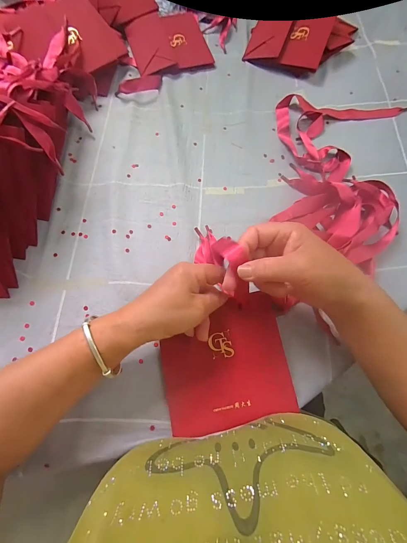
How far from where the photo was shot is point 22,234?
0.323 m

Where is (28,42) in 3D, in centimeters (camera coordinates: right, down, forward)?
(-29.2, -38.2, 42.5)

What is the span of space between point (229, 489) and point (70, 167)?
0.441m

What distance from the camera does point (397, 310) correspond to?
0.230 m

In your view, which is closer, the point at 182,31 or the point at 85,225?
the point at 85,225

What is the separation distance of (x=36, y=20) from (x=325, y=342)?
675 millimetres

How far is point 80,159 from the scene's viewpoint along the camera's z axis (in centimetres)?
39.6

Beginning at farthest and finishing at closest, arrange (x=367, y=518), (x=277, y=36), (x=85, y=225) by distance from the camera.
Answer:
(x=277, y=36)
(x=85, y=225)
(x=367, y=518)

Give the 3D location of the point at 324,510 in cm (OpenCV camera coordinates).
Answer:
(8.3, 16.4, 17.4)

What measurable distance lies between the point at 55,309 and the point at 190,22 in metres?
0.605

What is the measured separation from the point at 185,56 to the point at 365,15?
0.461 m

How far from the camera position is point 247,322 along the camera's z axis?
294 mm

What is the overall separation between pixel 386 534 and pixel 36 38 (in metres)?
0.724

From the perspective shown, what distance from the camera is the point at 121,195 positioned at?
14.61 inches

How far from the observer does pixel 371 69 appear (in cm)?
50.4

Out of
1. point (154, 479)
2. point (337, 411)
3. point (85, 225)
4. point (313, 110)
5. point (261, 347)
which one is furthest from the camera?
point (337, 411)

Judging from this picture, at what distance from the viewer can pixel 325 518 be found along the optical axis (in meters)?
0.171

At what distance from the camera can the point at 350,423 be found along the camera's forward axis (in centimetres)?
107.9

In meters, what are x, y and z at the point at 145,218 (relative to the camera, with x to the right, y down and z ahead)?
(-0.082, -0.076, 0.362)

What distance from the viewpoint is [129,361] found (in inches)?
11.65

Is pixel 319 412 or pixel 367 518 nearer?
pixel 367 518

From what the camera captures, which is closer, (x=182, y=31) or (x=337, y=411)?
(x=182, y=31)

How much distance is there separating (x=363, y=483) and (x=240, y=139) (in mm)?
444
